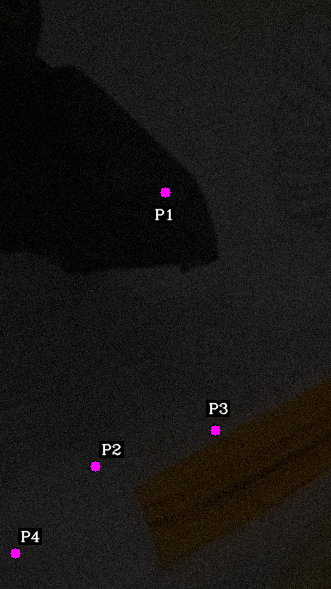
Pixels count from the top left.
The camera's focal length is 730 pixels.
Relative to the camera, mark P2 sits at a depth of 8.2 centimetres.
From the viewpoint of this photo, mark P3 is 9.0 centimetres away.
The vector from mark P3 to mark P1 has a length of 2.9 centimetres.
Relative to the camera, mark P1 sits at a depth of 8.1 centimetres.
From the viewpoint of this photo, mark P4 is 7.6 centimetres away.
